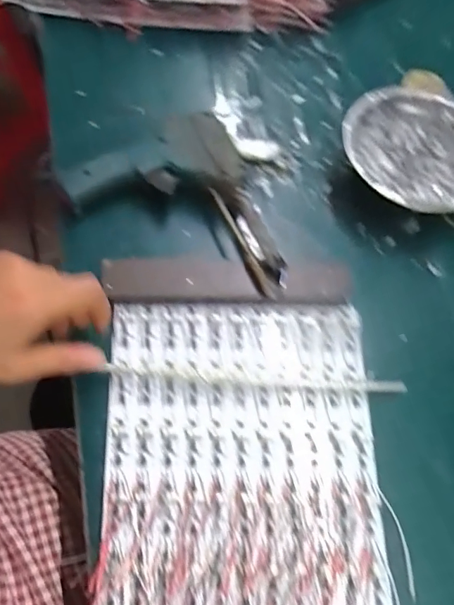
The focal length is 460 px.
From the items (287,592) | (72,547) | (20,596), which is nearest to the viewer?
(287,592)

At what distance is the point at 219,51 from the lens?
511mm

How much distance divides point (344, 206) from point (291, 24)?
219 millimetres

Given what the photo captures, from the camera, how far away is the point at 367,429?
34.7 cm

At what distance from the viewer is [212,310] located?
0.374m

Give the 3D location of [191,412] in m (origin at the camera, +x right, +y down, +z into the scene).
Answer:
(-0.027, 0.084, 0.336)

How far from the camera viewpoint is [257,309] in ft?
1.249

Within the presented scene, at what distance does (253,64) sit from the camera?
1.652 feet

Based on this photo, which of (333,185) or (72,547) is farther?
(333,185)

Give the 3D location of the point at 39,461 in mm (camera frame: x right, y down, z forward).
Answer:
(-175, 149, 400)

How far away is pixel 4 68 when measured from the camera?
107.8 cm

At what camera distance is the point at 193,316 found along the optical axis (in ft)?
1.214

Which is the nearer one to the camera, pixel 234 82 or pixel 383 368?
pixel 383 368

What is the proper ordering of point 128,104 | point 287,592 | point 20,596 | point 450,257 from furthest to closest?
1. point 128,104
2. point 450,257
3. point 20,596
4. point 287,592

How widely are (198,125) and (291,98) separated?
4.70 inches

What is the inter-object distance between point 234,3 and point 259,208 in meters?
0.226

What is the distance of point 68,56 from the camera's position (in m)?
0.542

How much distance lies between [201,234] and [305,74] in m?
0.213

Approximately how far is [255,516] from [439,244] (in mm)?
285

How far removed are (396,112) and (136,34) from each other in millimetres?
271

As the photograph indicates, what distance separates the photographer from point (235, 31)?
52.0 cm

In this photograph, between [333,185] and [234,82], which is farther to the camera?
[234,82]

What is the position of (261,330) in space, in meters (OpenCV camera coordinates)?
(0.027, 0.025, 0.375)
